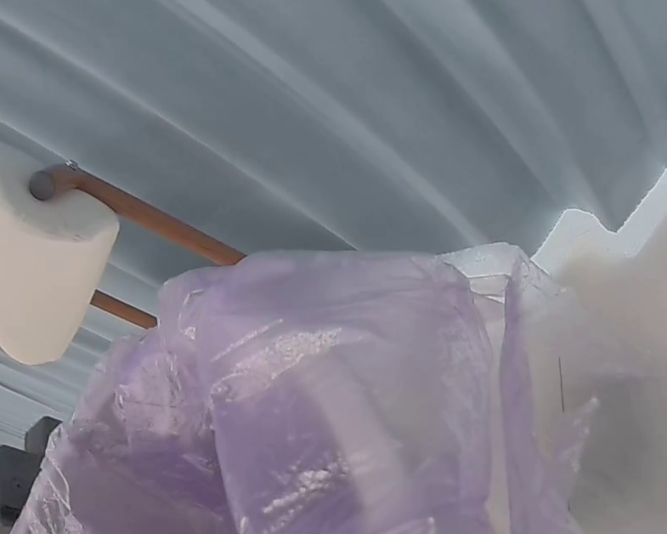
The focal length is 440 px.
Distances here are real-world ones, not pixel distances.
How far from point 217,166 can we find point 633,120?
2.223 ft

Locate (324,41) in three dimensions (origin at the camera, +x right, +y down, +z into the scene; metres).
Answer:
(-0.021, -0.286, 0.560)

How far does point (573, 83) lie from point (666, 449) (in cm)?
49.2

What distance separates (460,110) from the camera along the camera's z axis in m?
0.636

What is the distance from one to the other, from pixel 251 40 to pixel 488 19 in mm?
281

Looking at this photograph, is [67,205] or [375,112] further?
[375,112]

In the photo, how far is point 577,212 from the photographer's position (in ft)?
2.271

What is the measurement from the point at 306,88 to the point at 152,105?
237mm

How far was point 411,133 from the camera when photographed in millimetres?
627

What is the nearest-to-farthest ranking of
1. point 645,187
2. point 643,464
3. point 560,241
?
point 643,464 < point 645,187 < point 560,241

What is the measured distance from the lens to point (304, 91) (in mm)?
591

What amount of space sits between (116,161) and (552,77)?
68.9cm

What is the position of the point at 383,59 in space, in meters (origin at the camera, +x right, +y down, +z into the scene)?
(0.056, -0.278, 0.585)

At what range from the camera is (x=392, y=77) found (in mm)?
596

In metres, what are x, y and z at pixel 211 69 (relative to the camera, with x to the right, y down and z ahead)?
(-0.182, -0.288, 0.651)

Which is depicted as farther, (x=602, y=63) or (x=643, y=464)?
(x=602, y=63)

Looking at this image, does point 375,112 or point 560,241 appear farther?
point 560,241

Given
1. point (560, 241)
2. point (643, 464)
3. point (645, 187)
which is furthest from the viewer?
point (560, 241)

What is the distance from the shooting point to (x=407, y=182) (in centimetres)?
68.1

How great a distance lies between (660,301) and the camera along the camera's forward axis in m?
0.527

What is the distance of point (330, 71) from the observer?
57.6 centimetres

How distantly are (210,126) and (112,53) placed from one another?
0.180 m

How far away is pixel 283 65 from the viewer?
56.5 centimetres
